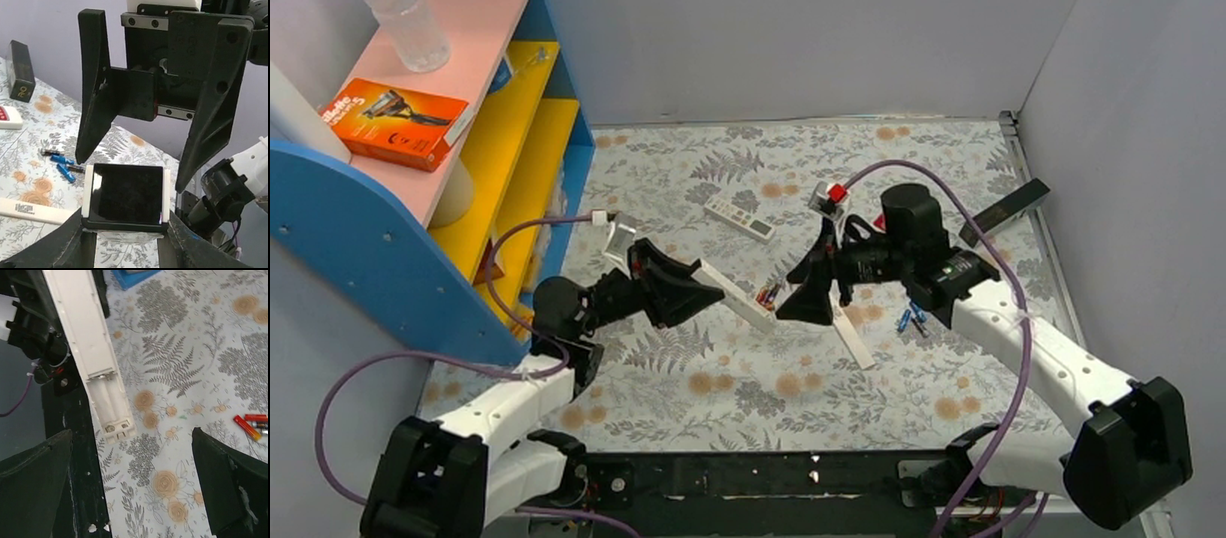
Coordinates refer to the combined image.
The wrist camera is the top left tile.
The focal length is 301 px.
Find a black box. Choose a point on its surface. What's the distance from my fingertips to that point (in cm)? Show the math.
Where the fingertips would meet: pixel (126, 210), depth: about 14.9 cm
Black box: pixel (21, 71), depth: about 62.2 cm
Ahead = object depth - fingertip depth = 62.2 - 14.9 = 47.3 cm
Right of the fingertips: about -22.3 cm
Down from the fingertips: about -23.2 cm
Total distance = sqrt(ahead^2 + right^2 + down^2) = sqrt(47.3^2 + (-22.3)^2 + (-23.2)^2) = 57.2 cm
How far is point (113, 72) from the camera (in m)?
0.27
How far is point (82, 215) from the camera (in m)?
0.10
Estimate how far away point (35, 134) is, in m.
0.57
